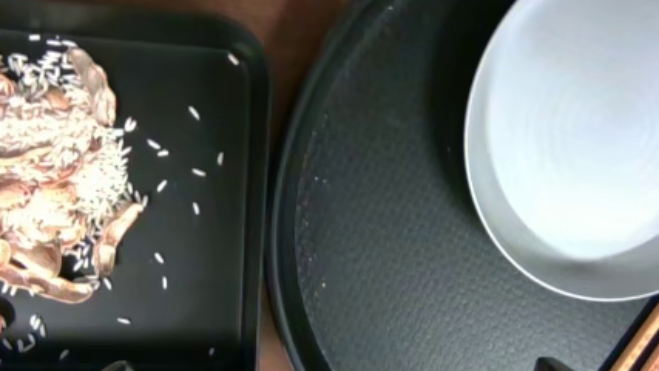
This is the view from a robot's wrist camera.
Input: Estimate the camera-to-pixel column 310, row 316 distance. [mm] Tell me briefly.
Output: Close to 271 mm.
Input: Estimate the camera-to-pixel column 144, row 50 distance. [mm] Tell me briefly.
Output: Close to 242 mm.
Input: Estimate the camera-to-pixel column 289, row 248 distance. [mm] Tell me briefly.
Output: Close to 260 mm.
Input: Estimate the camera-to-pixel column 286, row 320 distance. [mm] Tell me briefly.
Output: Close to 255 mm.
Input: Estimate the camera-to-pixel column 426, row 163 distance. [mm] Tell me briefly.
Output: Close to 266 mm.
